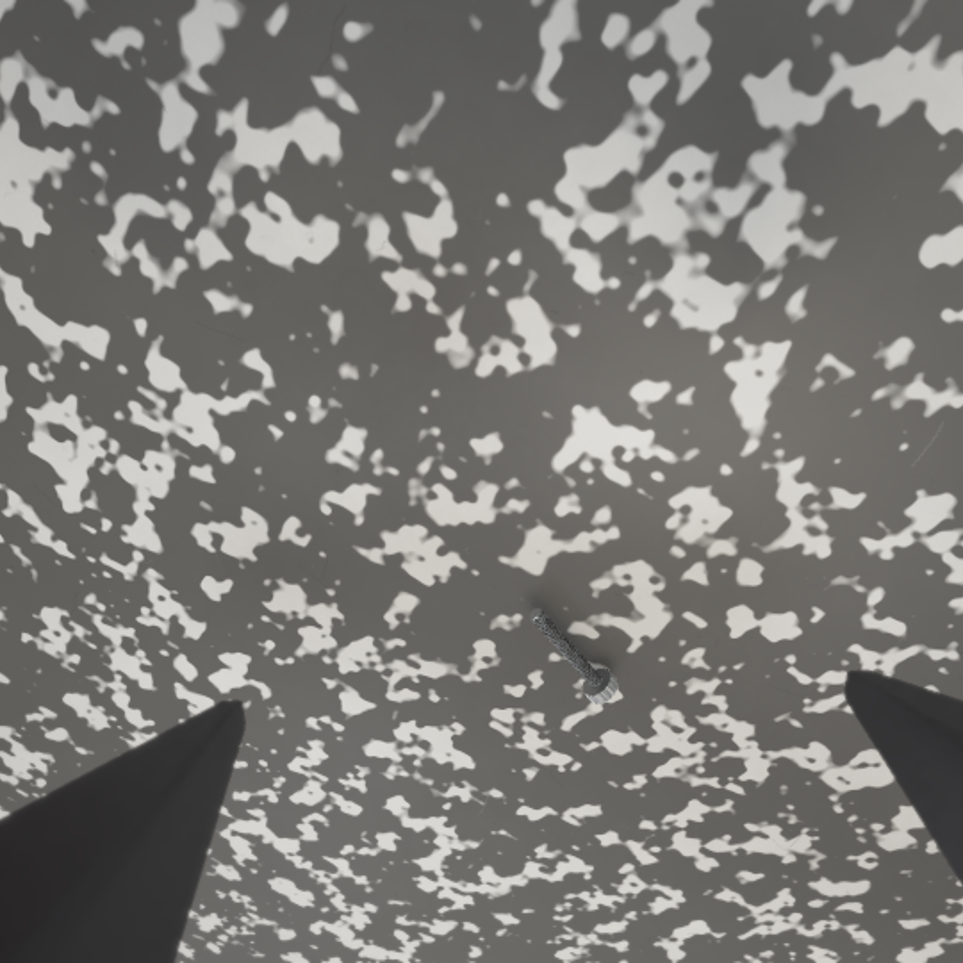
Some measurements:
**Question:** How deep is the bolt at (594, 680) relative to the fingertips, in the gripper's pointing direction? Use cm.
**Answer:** Estimated 9 centimeters.

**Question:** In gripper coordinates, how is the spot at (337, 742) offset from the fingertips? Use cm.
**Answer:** 5 centimeters left, 10 centimeters down and 11 centimeters forward, relative to the hand.

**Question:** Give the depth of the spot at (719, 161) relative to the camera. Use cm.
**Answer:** It's about 13 centimeters away.

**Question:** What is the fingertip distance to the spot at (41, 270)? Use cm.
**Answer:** 15 centimeters, roughly.

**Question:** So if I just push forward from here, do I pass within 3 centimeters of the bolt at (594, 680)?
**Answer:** No.

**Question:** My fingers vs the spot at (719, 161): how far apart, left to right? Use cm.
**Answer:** My estimate is 4 centimeters right.

